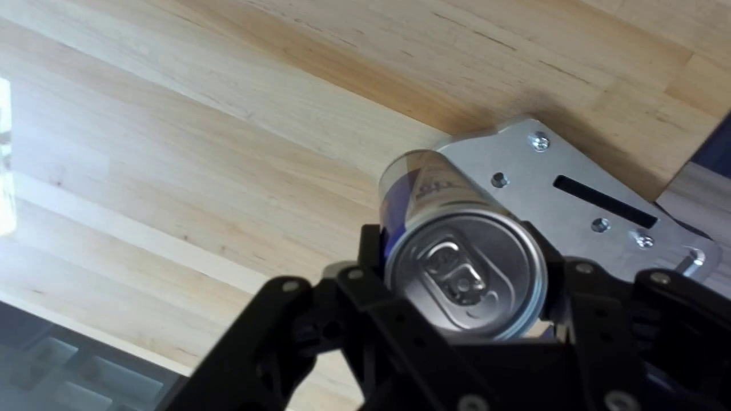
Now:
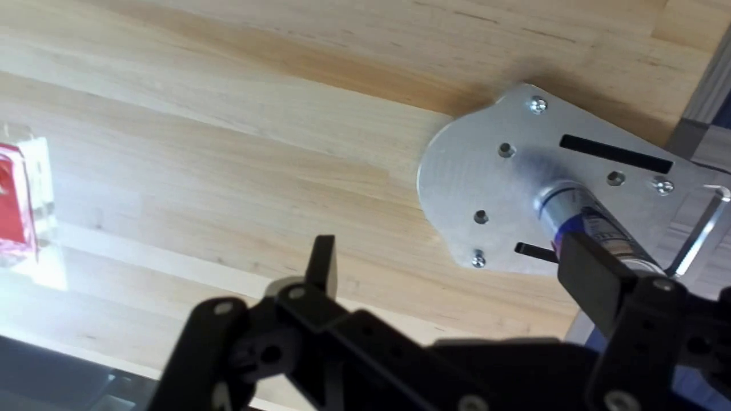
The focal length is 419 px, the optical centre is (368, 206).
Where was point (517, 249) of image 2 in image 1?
hidden
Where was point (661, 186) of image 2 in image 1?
[642, 240]
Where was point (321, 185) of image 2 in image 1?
[305, 181]
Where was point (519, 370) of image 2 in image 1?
on the gripper
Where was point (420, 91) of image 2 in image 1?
[423, 104]
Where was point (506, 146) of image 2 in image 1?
[499, 176]
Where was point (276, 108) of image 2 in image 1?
[269, 94]
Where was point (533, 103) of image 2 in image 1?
[536, 139]
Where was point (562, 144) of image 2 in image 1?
[555, 184]
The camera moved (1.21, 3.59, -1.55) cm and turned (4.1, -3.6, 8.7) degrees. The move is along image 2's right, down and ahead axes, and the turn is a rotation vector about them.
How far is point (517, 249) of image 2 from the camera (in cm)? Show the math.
In image 1: hidden, so can't triangulate
Depth ≈ 42.6 cm
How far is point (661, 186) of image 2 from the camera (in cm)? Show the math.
In image 1: (642, 240)
Lens distortion: small
With the camera's turn undone = (642, 240) rotated by (-4.1, 3.6, -8.7) degrees = (687, 226)
Shift in y = 226 - 186 = 40 px
Pixels from centre = 226 - 206 = 20 px
Depth = (focal length × move down - pixels from centre × move ahead) / shift = (419 × 3.59 - 20 × (-1.55)) / 40 = (1504.21 - (-31)) / 40 = 1535.21 / 40 = 38.4 cm
